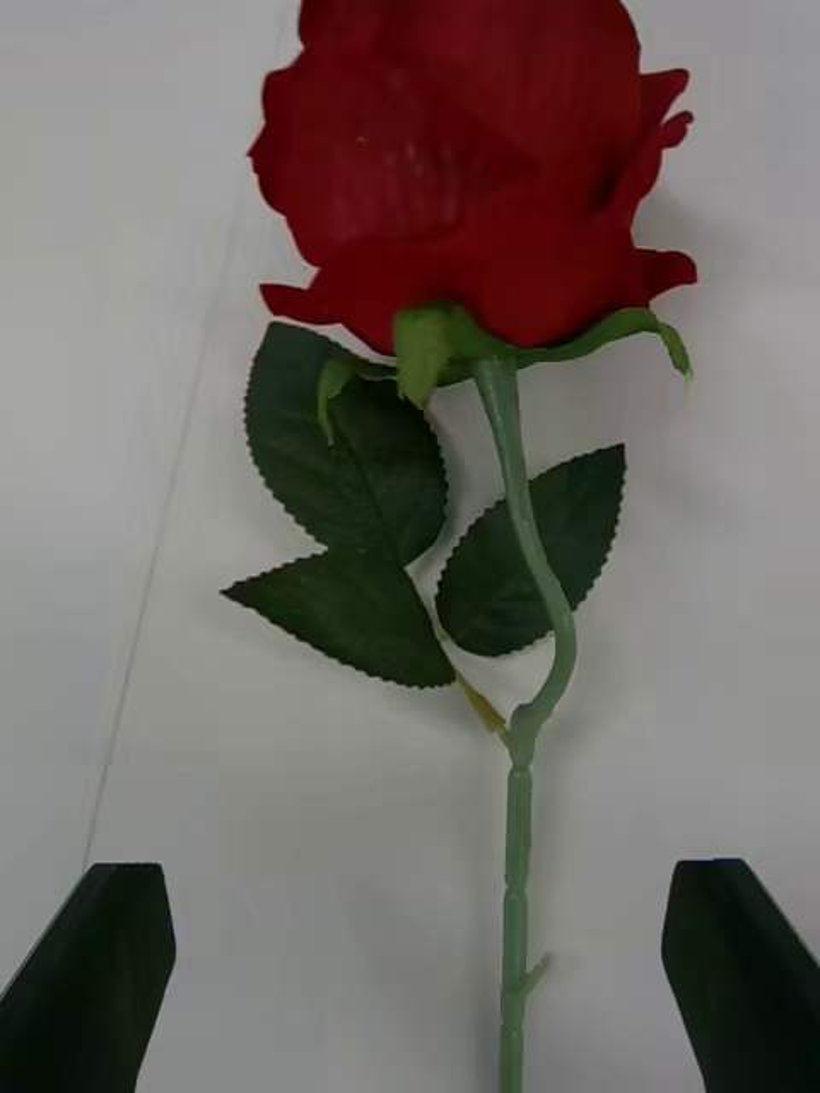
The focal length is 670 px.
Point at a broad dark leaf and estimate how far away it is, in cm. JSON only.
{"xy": [486, 593], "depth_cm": 15.7}
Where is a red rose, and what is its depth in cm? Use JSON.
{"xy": [521, 168], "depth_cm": 9.8}
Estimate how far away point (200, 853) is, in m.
0.187
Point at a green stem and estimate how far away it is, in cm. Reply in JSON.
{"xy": [499, 385], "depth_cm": 13.2}
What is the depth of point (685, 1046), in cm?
15.3
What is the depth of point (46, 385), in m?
0.200
